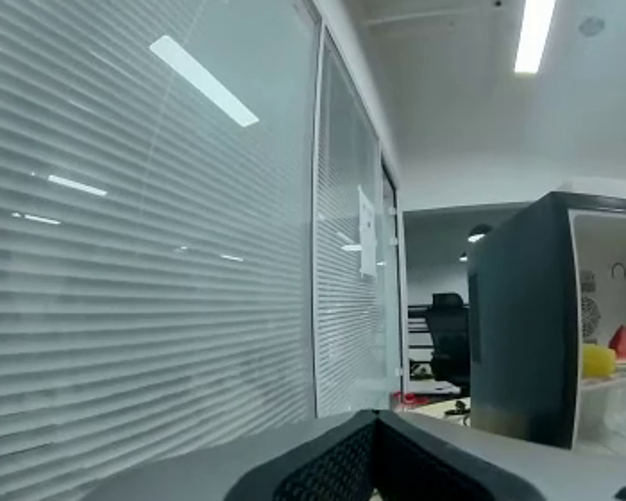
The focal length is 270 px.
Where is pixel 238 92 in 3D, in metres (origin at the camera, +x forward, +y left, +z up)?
(0.625, 0.189, 0.383)

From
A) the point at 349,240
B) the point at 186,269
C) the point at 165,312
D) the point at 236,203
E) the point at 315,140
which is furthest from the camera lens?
the point at 349,240

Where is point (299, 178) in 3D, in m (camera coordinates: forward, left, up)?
(0.877, 0.046, 0.234)

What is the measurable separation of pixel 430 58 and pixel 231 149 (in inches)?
100.93

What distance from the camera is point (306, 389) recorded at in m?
0.78

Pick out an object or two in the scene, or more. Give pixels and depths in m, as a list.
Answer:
- small black fridge (524, 328): 0.301 m

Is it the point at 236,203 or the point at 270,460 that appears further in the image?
the point at 236,203

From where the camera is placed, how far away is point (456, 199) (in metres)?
2.57

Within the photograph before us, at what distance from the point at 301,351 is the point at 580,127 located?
3644mm

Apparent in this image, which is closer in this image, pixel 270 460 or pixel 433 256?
pixel 270 460

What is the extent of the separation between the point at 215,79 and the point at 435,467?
2.327 feet

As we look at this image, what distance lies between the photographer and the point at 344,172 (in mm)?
1269

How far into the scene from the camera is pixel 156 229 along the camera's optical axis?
42.9 cm

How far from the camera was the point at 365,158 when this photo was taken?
5.585 ft

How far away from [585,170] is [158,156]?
11.607 ft

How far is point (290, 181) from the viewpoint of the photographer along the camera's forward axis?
828 mm

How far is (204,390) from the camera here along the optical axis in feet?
1.52

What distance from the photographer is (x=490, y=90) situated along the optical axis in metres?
2.33
